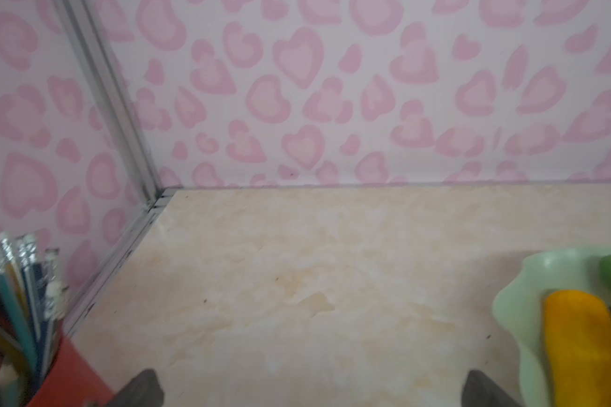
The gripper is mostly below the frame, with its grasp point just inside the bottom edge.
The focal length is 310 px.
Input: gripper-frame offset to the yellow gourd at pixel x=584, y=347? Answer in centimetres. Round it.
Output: 22 cm to the right, then 11 cm down, then 11 cm forward.
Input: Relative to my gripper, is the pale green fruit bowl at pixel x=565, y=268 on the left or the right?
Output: Right.
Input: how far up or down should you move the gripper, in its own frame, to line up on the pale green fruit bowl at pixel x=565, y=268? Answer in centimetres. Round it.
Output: 10 cm down.
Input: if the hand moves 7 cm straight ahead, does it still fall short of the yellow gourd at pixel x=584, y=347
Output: Yes.
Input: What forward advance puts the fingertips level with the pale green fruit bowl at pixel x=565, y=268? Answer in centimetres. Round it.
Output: 18 cm.
